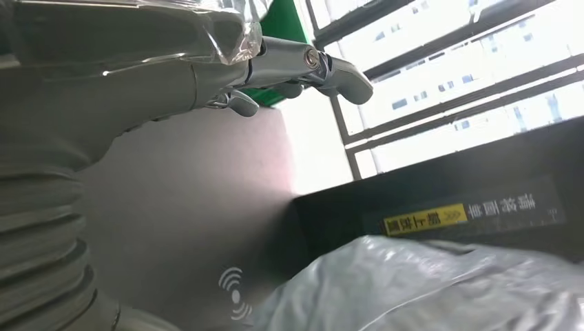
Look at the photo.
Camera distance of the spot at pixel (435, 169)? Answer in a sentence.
The distance between the lens and the spot at pixel (435, 169) is 0.343 m.
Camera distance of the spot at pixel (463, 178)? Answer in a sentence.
The distance between the lens and the spot at pixel (463, 178) is 0.329 m.
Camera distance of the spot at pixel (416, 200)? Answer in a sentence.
The distance between the lens and the spot at pixel (416, 200) is 0.354 m.
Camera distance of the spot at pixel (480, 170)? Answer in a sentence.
The distance between the lens and the spot at pixel (480, 170) is 0.321 m.
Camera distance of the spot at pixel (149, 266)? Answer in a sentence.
The distance between the lens and the spot at pixel (149, 266) is 0.224 m.
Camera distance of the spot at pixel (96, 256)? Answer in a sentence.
The distance between the lens and the spot at pixel (96, 256) is 0.192 m.
